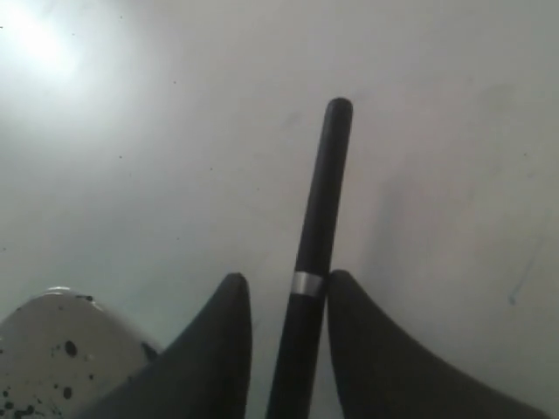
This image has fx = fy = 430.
**Question:** How far off is the surface at (x=180, y=165) from whoever took this picture?
A) 19.0 cm
B) 28.3 cm
**Answer:** A)

**Question:** How far apart are the surface at (x=458, y=49) and the surface at (x=502, y=294) in real space, point to point?
A) 13.5 cm
B) 9.2 cm
**Answer:** B)

**Question:** Which of the two, the surface at (x=502, y=294) or the surface at (x=44, y=21), is further from the camera?
A) the surface at (x=502, y=294)
B) the surface at (x=44, y=21)
**Answer:** B)

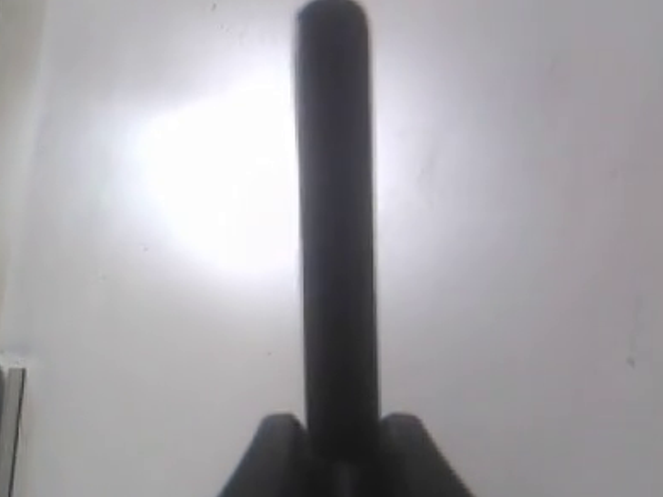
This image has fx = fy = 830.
**Question:** How far off is the surface at (x=390, y=116) from whoever took this picture?
A) 12.2 cm
B) 26.6 cm
**Answer:** B)

**Question:** How far apart are the surface at (x=390, y=116) and the surface at (x=155, y=141) in real space, point to point?
A) 54.4 cm
B) 26.4 cm
**Answer:** B)

**Question:** Which of the two, the surface at (x=434, y=212) or the surface at (x=314, y=50), is further from the camera?
A) the surface at (x=314, y=50)
B) the surface at (x=434, y=212)
**Answer:** B)

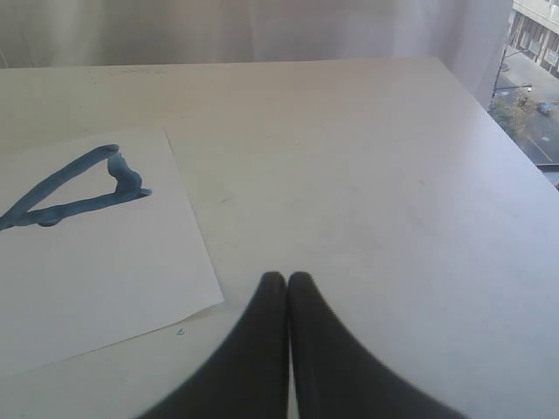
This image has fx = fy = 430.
**Question:** How far off is the surface at (x=84, y=41) from whoever took this picture?
A) 76.1 cm
B) 121.4 cm
**Answer:** A)

**Question:** How far apart are the surface at (x=452, y=182) and the surface at (x=460, y=389) in real space, point to point?
A) 21.7 cm
B) 13.3 cm
**Answer:** A)

**Question:** Which of the two, the surface at (x=167, y=125) or the surface at (x=452, y=182), is further from the camera?
A) the surface at (x=452, y=182)
B) the surface at (x=167, y=125)
**Answer:** B)

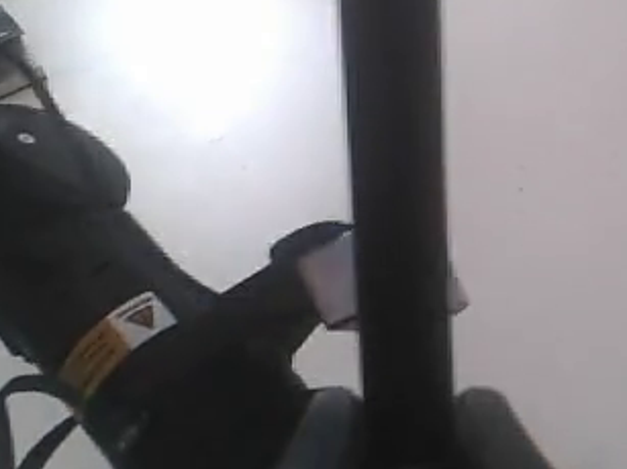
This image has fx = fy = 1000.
**Question:** How far off is the surface at (x=201, y=100) from whoever took this picture?
A) 85.5 cm
B) 42.0 cm
**Answer:** A)

**Question:** How far apart are the surface at (x=201, y=100) and the surface at (x=184, y=196) in real space, point to point?
A) 12.5 cm
B) 7.0 cm
C) 2.2 cm
D) 3.9 cm
**Answer:** A)

**Question:** Which of the two, the surface at (x=11, y=410) or the surface at (x=109, y=329), is further from the camera?
A) the surface at (x=11, y=410)
B) the surface at (x=109, y=329)
**Answer:** A)

